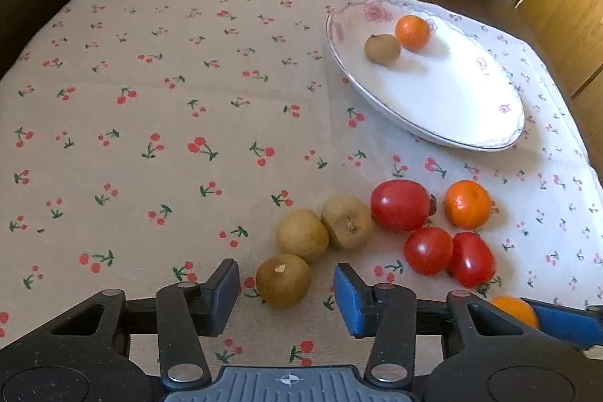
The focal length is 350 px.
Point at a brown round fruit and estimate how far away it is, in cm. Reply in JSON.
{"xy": [284, 275], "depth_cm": 15.7}
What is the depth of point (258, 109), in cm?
22.8
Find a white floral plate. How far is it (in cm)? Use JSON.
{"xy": [448, 94], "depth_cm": 27.7}
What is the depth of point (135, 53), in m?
0.23
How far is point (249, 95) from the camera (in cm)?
23.4
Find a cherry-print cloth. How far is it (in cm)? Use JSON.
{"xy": [181, 108], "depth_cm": 21.5}
